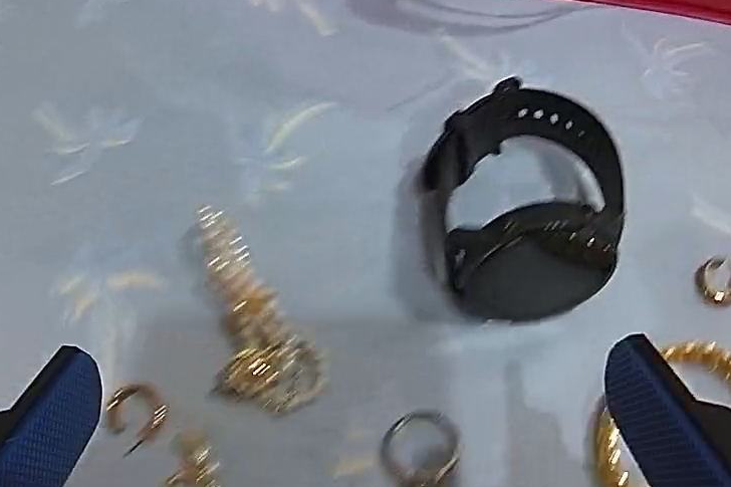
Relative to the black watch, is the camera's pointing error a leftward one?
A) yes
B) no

A) yes

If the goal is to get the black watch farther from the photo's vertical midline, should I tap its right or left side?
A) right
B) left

B) left

